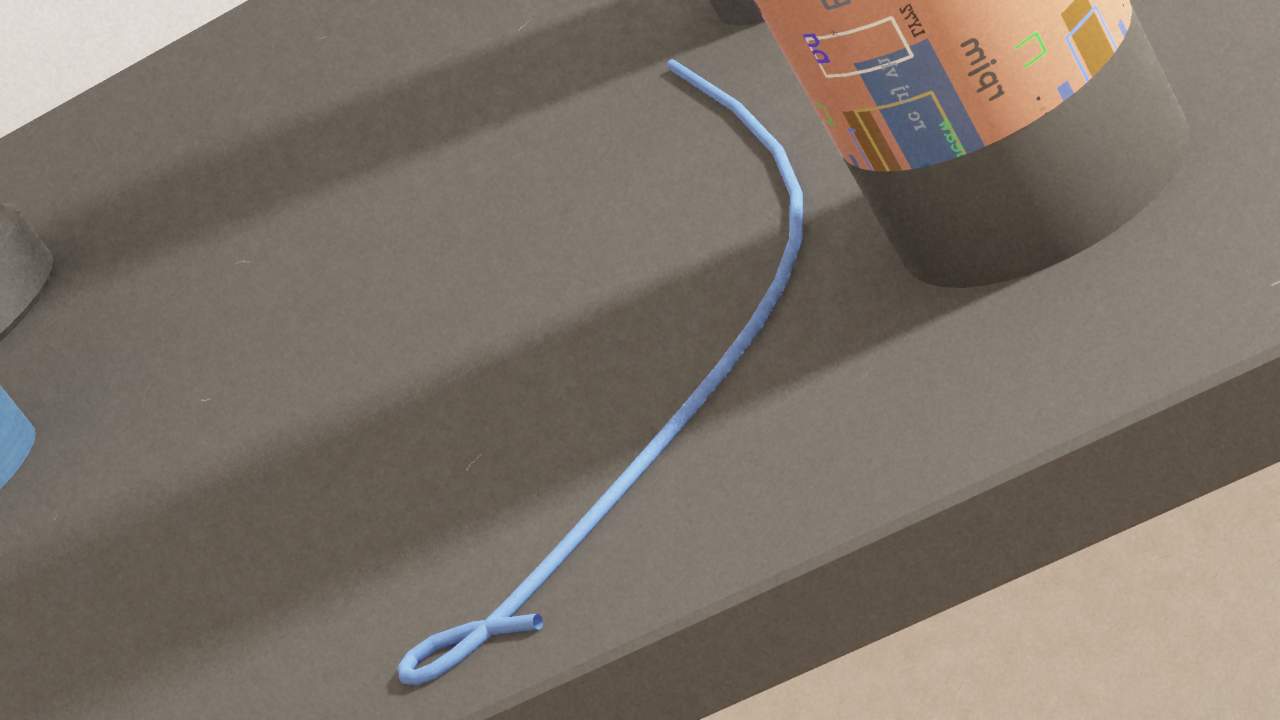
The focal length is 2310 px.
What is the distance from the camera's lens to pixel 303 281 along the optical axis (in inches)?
35.39

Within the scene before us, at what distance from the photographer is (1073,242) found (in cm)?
61.0

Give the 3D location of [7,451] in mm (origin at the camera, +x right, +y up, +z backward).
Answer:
(-244, -35, -892)

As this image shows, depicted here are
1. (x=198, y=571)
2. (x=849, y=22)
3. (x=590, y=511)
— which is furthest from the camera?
(x=198, y=571)

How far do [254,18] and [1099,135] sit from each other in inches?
29.95

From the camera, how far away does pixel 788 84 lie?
80.7 centimetres

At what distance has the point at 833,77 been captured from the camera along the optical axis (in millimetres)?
602

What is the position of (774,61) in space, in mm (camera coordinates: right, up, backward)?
(48, 107, -831)

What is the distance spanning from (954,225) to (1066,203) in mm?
30

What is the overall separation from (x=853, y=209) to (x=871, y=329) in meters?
0.075

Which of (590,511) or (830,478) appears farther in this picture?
(590,511)

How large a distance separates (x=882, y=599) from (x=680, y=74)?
0.341 m

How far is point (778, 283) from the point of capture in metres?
0.680

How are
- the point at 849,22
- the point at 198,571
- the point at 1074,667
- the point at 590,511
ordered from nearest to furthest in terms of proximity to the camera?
the point at 849,22 → the point at 590,511 → the point at 198,571 → the point at 1074,667

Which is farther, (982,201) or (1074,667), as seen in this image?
(1074,667)

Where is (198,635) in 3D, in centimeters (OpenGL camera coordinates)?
(-13.3, -8.3, -69.9)

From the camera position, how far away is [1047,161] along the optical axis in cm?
59.9

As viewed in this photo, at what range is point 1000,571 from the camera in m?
0.561

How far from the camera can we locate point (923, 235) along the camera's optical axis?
0.624 meters

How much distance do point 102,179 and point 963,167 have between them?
0.671m

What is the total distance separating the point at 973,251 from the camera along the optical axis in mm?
617

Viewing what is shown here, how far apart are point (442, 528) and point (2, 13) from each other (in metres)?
0.793

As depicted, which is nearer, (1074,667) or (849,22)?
(849,22)
